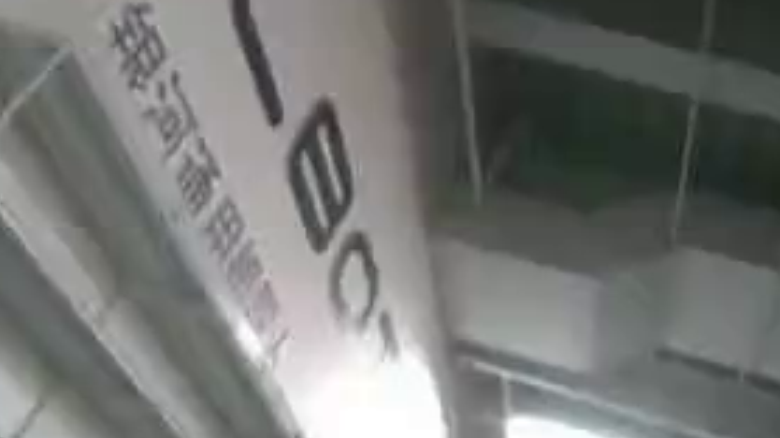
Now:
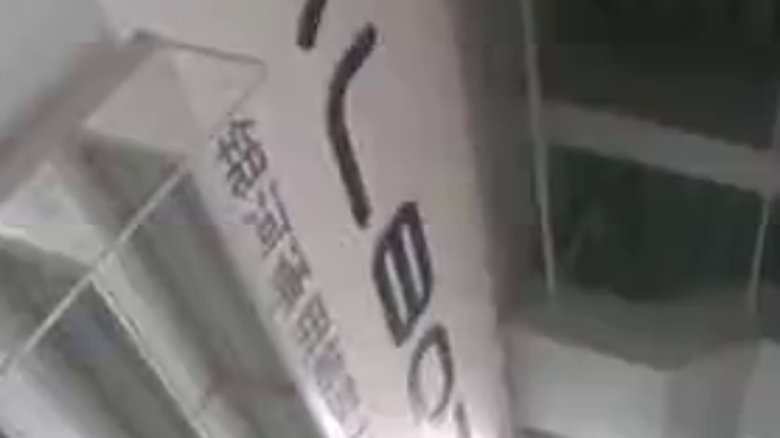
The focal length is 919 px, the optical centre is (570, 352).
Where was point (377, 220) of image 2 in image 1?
[291, 119]
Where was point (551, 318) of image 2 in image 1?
[479, 226]
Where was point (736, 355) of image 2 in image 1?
[663, 263]
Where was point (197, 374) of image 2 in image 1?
[97, 278]
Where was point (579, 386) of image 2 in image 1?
[506, 294]
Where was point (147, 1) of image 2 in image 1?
out of view
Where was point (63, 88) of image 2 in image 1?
out of view
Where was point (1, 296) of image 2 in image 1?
out of view
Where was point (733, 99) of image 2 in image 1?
out of view
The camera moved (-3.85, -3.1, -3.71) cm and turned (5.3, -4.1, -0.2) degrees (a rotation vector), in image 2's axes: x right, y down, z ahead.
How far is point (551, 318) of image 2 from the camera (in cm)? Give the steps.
Same point in image 1: (479, 226)
Lens distortion: small
Without the rotation = (479, 226) rotated by (-5.3, 4.1, 0.2) degrees = (546, 312)
Disparity in y = 312 − 318 = -6 px, too small to triangulate
Depth ≈ 483.1 cm
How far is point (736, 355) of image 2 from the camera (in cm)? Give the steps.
Same point in image 1: (663, 263)
Lens distortion: small
Without the rotation = (663, 263) rotated by (-5.3, 4.1, 0.2) degrees = (730, 348)
Disparity in y = 348 − 355 = -7 px, too small to triangulate
Depth ≈ 459.9 cm
